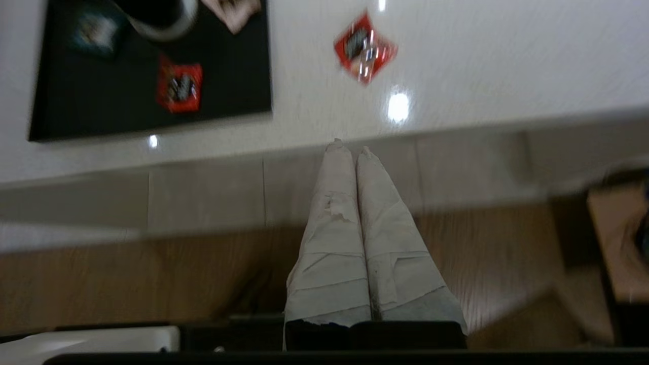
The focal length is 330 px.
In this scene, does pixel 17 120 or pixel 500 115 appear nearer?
pixel 500 115

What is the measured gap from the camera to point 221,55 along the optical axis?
1.382ft

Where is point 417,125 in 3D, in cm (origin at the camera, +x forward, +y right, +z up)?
(36.7, 10.3, 6.6)

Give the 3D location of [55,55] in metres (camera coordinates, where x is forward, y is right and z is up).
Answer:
(0.459, -0.385, 0.183)

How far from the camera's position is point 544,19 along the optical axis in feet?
1.180

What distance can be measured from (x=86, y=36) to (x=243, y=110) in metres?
0.266

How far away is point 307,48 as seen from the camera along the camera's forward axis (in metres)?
0.400

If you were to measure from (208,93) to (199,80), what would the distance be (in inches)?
0.77

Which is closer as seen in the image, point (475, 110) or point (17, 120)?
point (475, 110)

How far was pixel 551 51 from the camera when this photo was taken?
0.355m

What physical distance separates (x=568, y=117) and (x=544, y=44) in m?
0.085

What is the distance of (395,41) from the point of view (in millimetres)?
383

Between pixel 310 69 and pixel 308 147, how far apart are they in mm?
96

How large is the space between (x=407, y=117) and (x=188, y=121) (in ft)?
0.886

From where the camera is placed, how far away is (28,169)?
0.440 meters

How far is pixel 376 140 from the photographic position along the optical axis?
384mm

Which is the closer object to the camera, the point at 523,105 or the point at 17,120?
the point at 523,105

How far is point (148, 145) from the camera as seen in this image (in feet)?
1.370

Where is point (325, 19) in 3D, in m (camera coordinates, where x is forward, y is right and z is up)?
(0.401, -0.001, 0.203)

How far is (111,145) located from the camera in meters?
0.425

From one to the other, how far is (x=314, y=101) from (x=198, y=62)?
16.8 cm
